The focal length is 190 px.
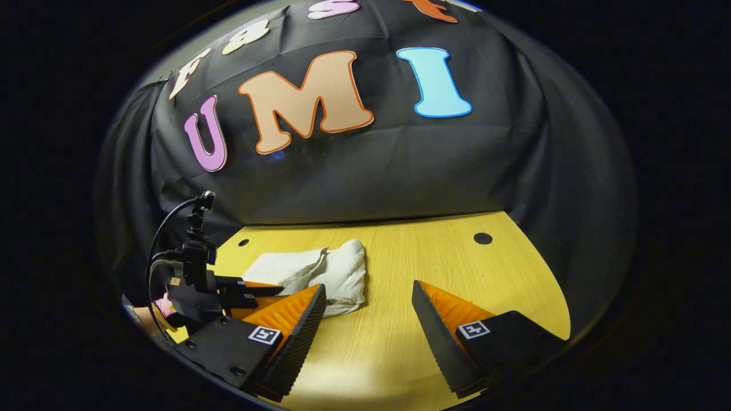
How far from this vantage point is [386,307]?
32.3cm

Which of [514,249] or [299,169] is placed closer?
[514,249]

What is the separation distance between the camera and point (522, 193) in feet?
1.46

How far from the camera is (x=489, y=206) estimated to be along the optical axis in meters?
0.50

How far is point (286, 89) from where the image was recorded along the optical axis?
0.38 metres

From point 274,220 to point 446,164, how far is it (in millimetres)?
659

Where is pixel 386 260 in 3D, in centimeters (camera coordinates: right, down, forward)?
(5.2, 14.8, 45.4)

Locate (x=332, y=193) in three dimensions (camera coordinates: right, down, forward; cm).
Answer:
(-10.3, -5.9, 55.2)

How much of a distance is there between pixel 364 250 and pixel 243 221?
601 millimetres

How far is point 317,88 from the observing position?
0.39 m

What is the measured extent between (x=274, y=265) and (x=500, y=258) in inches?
23.86

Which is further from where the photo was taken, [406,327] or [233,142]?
[233,142]

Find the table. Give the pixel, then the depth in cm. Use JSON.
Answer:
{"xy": [457, 268], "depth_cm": 37.0}

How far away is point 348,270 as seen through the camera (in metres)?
0.39

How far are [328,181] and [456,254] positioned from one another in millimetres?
429

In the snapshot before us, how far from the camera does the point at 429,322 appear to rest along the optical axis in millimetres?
95

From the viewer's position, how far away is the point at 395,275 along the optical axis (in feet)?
1.31

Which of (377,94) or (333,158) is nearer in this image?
(377,94)
